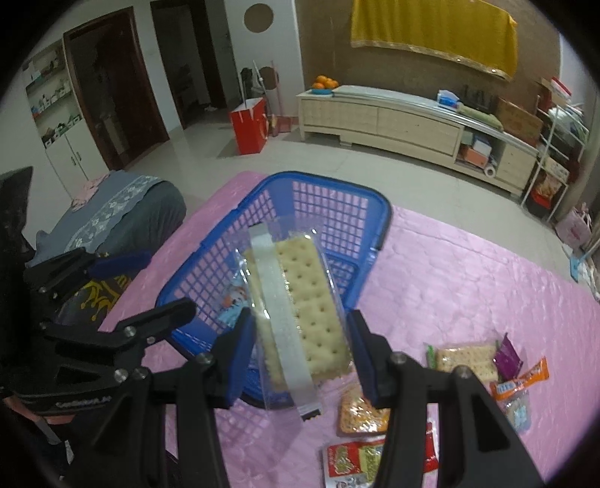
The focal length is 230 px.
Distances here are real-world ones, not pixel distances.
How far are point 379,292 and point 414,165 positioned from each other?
126.9 cm

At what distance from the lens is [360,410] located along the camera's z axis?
0.204 metres

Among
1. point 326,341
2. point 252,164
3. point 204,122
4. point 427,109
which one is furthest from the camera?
point 204,122

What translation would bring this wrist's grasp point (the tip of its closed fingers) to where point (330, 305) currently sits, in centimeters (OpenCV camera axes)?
(1.3, -1.3, -2.3)

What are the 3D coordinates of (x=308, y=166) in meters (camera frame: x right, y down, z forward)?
(0.042, -0.533, 1.311)

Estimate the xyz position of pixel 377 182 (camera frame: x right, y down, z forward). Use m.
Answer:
(0.415, -0.398, 1.163)

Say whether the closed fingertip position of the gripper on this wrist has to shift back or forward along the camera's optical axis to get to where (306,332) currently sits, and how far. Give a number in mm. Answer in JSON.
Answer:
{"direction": "back", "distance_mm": 28}

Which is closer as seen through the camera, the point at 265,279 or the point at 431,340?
the point at 265,279

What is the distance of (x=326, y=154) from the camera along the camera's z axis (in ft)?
4.548

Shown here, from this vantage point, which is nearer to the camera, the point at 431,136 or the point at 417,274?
the point at 417,274

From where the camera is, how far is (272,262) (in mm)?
116

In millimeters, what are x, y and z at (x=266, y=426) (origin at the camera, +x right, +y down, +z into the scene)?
(-40, 199, 211)

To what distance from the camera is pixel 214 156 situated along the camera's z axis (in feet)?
5.176

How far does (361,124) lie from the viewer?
4.109ft

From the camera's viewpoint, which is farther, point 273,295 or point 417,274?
point 417,274

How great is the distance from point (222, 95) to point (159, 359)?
335.8 cm

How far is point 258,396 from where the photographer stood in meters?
0.135

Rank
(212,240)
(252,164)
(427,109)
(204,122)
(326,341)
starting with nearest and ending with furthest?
(326,341) < (212,240) < (427,109) < (252,164) < (204,122)

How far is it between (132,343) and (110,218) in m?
0.670

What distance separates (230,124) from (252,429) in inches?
98.86

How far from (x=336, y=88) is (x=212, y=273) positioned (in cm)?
152.0

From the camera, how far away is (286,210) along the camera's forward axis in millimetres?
333

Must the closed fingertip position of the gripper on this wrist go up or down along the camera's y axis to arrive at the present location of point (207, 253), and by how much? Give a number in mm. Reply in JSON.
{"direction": "up", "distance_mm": 39}

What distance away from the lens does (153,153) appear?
1.960 m

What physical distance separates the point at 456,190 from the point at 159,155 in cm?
256.3

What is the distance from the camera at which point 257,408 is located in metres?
0.225

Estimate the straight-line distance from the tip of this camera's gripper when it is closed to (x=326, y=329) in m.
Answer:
0.029
